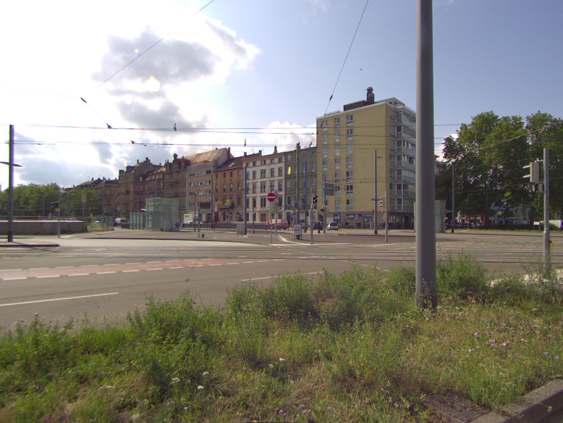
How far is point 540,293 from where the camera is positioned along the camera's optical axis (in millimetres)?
6506

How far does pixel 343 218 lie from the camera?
70.2 m

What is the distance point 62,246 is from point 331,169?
59.2m

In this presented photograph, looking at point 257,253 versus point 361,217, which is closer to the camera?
point 257,253

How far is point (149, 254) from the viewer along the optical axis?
47.3ft

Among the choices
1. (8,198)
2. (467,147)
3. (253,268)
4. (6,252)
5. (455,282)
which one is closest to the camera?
(455,282)

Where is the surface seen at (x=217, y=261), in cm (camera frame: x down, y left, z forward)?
(171, 231, 1238)

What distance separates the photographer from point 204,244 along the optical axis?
19.8 meters

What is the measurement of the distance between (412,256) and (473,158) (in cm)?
6457

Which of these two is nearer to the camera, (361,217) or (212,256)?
(212,256)

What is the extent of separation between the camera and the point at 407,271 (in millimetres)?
6467

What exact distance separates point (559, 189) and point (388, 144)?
27911mm

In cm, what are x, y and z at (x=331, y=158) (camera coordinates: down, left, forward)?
(-1058, -1044, 7222)

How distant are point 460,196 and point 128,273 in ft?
209

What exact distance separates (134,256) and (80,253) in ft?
10.2

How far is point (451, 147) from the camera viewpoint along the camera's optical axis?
65.5m

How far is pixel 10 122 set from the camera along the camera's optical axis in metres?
21.6

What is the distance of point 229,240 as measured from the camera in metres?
24.2

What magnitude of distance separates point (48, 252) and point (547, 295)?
17440mm

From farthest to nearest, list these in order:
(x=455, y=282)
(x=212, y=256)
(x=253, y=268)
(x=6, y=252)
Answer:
(x=6, y=252), (x=212, y=256), (x=253, y=268), (x=455, y=282)

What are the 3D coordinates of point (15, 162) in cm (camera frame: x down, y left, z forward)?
(-303, 1725, 2208)

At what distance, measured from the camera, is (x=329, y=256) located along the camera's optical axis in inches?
552

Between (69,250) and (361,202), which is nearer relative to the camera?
(69,250)
